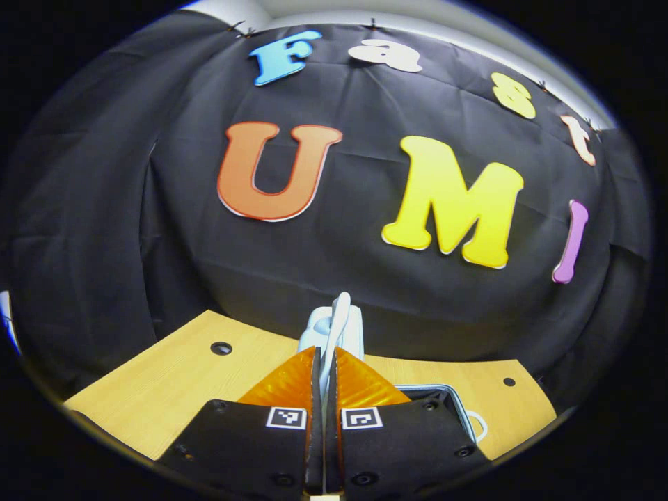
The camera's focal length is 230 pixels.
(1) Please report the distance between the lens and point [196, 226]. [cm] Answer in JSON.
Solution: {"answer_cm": 50.4}
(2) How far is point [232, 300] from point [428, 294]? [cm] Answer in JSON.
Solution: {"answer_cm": 50.4}
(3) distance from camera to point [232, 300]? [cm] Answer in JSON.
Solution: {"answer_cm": 54.4}
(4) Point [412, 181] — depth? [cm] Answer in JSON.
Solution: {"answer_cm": 43.7}
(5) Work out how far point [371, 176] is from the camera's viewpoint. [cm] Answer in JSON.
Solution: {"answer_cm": 45.3}
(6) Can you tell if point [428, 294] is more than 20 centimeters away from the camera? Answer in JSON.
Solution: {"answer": true}
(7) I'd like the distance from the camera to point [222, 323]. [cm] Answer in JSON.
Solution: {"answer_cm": 53.2}
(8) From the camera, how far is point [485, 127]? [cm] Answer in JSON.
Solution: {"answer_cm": 39.1}
